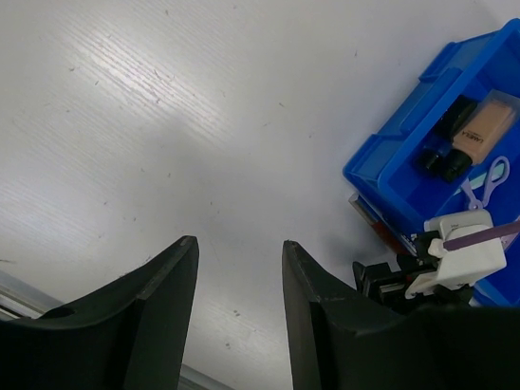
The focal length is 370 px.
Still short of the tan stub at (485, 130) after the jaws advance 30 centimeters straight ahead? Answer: No
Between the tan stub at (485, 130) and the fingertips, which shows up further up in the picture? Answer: The tan stub at (485, 130)
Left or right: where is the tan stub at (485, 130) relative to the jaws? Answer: Right
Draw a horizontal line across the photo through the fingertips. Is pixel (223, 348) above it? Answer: No
